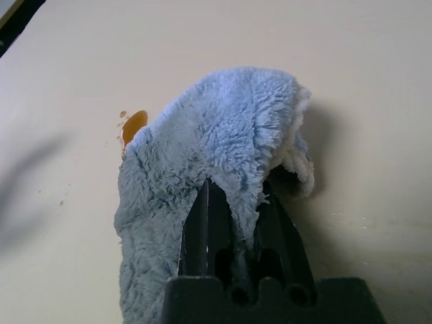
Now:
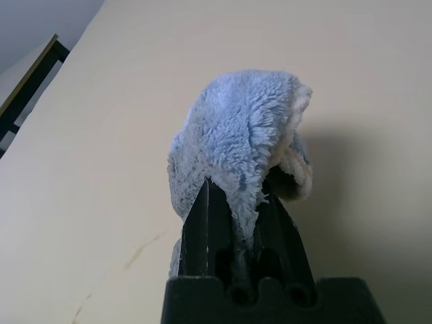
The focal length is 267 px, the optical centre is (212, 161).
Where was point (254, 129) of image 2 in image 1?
moved
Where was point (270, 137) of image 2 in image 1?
moved
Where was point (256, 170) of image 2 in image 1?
moved
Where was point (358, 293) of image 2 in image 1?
on the gripper
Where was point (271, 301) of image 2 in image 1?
on the gripper
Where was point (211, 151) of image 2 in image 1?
moved
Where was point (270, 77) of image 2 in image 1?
moved
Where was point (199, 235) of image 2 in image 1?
on the gripper
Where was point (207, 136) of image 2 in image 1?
moved
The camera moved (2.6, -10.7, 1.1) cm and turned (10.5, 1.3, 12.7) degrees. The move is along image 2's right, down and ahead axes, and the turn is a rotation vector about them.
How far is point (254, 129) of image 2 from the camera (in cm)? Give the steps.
In image 1: it moved, so can't triangulate
Depth ≈ 9.6 cm
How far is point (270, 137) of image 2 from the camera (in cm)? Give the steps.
In image 1: it moved, so can't triangulate
Depth ≈ 9.4 cm
